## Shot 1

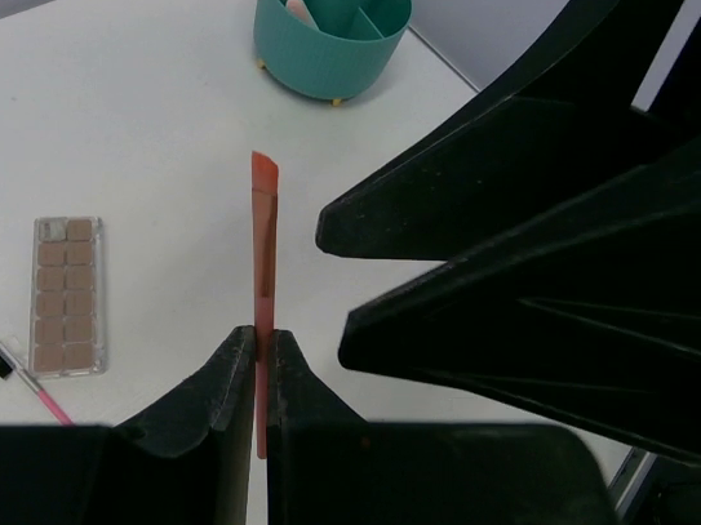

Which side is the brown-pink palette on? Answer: left
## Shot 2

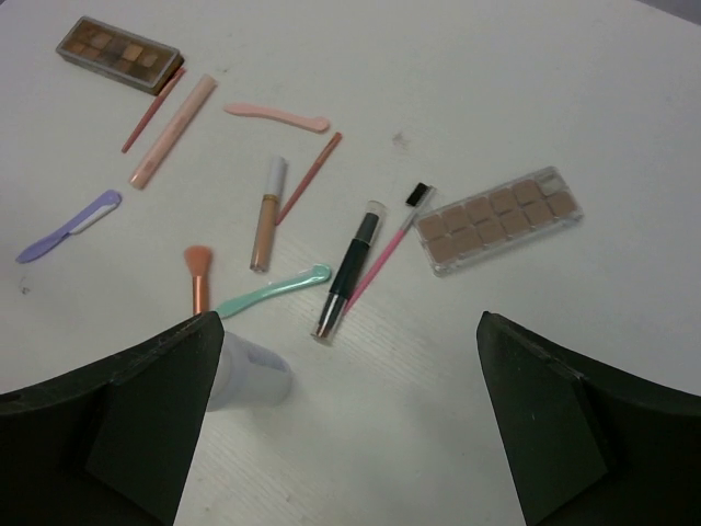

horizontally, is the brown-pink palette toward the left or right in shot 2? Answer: right
